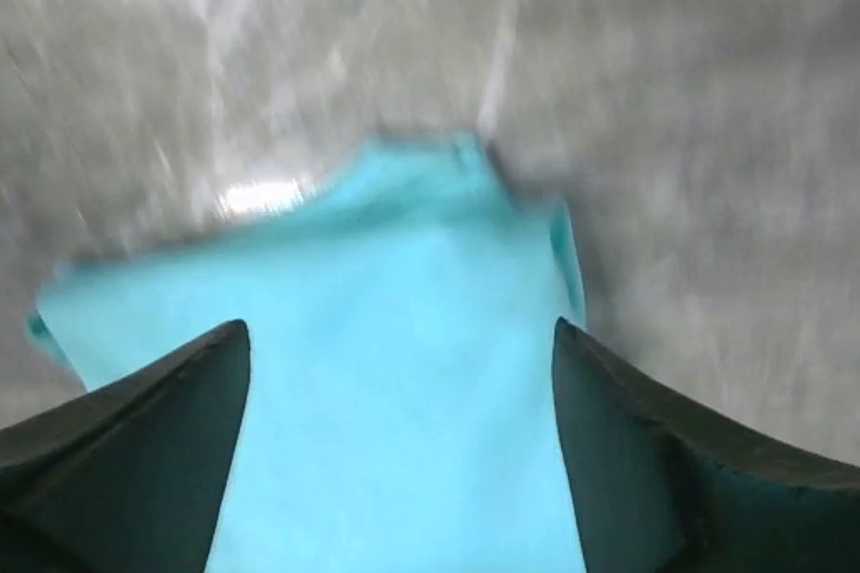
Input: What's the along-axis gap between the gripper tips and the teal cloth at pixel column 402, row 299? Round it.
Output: 7 centimetres
